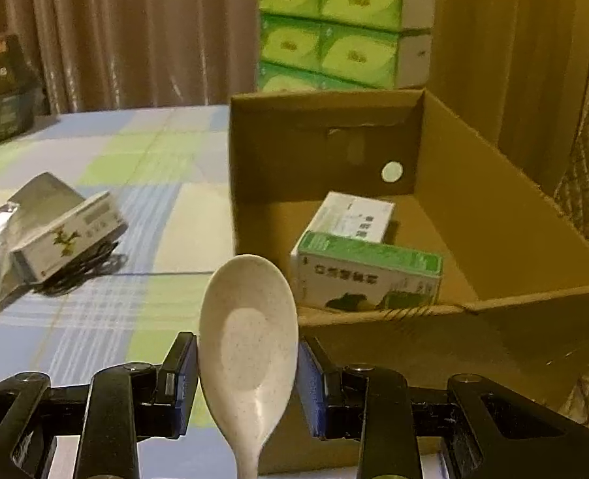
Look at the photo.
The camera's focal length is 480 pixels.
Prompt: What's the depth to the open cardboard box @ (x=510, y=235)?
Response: Around 35.8 cm.

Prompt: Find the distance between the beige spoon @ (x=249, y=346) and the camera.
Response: Around 15.1 cm.

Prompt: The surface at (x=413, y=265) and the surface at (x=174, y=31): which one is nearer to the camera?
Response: The surface at (x=413, y=265).

